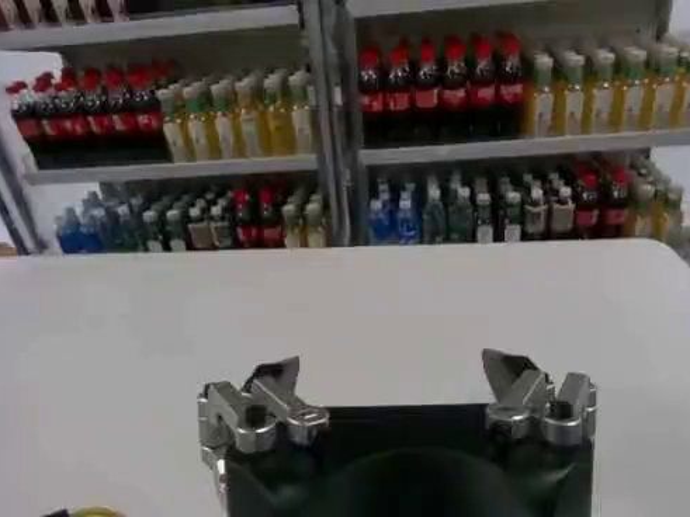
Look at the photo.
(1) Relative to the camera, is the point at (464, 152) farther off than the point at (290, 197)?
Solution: No.
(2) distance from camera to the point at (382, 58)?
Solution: 1.168 m.
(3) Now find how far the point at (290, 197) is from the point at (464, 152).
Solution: 0.532 m.
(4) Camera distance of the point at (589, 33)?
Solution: 1.324 m.
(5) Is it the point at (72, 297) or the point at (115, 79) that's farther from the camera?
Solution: The point at (115, 79).
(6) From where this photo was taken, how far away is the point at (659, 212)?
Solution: 1.189 m.
